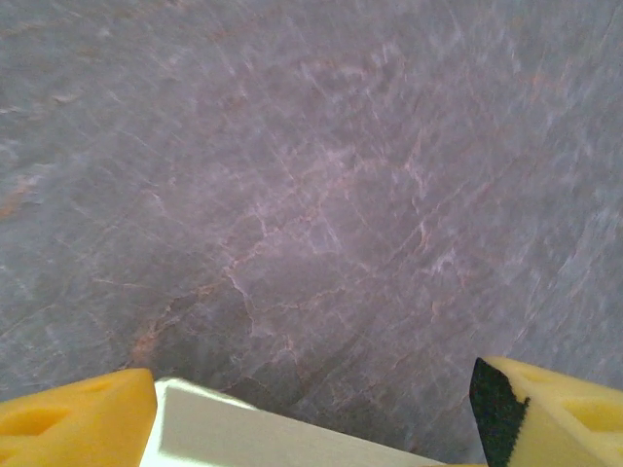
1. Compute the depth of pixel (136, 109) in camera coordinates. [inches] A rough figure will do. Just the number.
9
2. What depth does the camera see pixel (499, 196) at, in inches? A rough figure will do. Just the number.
12
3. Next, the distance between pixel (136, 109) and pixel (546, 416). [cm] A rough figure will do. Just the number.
23
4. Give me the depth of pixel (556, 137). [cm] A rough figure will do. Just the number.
33
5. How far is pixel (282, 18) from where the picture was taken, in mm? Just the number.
250
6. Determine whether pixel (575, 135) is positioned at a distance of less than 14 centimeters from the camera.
No.
